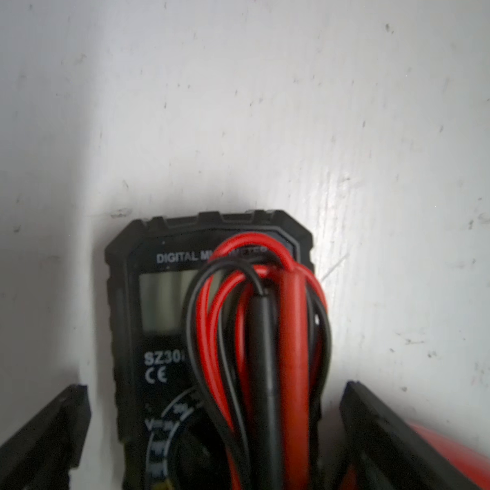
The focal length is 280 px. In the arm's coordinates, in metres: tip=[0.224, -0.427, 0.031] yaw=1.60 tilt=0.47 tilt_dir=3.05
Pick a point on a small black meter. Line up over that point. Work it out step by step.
Small black meter: pixel (176, 455)
Going straight down, the gripper lands at: (216, 394)
Offset right in the picture ≈ -0.013 m
Offset up in the picture ≈ -0.012 m
Picture right, in the arm's axes = (cos(yaw), sin(yaw)) = (cos(1.60), sin(1.60)) = (-0.029, 1.000)
Picture up, in the arm's axes = (-sin(yaw), cos(yaw)) = (-1.000, -0.029)
Move = offset right · picture right + offset up · picture up = -0.013 · (-0.029, 1.000) + (-0.012) · (-1.000, -0.029) = (0.012, -0.013) m
New position = tip + move = (0.224, -0.427) + (0.012, -0.013) = (0.236, -0.440) m
Distance to move = √(0.012² + (-0.013)²) = 0.018 m
Already lined up (within 0.02 m)? 0.018 < 0.02, so yes
